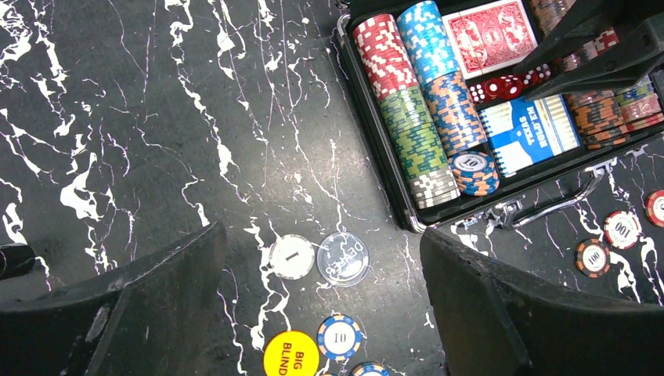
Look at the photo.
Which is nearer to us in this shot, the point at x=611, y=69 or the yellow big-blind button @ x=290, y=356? point at x=611, y=69
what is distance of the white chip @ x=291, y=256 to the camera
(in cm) 30.2
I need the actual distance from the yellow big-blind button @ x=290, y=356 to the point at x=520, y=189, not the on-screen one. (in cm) 25.6
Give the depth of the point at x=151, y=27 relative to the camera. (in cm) 30.5
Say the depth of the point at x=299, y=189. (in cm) 31.4
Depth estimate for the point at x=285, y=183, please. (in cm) 31.2
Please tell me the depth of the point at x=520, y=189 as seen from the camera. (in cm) 30.8
